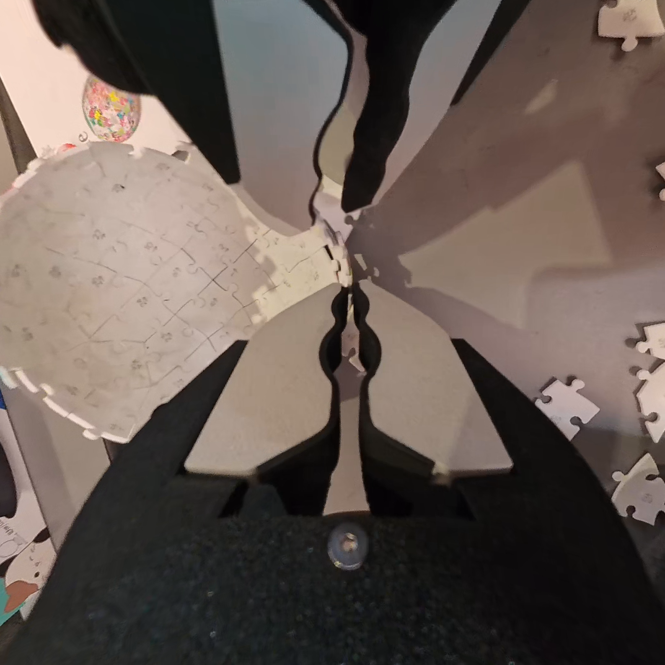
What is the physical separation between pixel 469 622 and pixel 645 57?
0.743ft

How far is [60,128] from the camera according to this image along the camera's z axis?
229 millimetres

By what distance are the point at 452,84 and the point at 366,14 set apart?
2.9cm

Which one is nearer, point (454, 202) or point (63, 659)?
point (63, 659)

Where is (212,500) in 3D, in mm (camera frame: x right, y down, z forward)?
(-20, 28, 62)

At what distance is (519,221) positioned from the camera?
167 millimetres

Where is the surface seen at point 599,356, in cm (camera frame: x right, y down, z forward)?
(14.4, 1.2, 17.2)

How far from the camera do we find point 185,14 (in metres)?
0.047

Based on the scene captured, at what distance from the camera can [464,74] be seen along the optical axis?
0.289 feet

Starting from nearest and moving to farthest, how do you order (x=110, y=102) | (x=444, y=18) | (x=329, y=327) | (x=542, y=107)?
1. (x=444, y=18)
2. (x=329, y=327)
3. (x=542, y=107)
4. (x=110, y=102)

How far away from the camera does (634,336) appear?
16.5 cm

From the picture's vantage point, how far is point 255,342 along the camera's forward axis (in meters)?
0.096

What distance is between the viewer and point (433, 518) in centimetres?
5.3

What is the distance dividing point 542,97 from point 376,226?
4.01 inches

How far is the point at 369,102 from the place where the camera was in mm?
96

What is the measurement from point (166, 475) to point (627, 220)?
214mm

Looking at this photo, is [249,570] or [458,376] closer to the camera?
[249,570]

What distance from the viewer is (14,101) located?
0.766ft

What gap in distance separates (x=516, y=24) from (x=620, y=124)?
2.74 inches

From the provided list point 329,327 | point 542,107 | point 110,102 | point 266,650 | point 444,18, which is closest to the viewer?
point 266,650

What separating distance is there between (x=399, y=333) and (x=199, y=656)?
0.074 meters

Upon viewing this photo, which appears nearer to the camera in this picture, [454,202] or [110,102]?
[454,202]

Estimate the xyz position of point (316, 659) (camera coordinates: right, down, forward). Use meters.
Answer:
(-0.001, 0.038, 0.042)
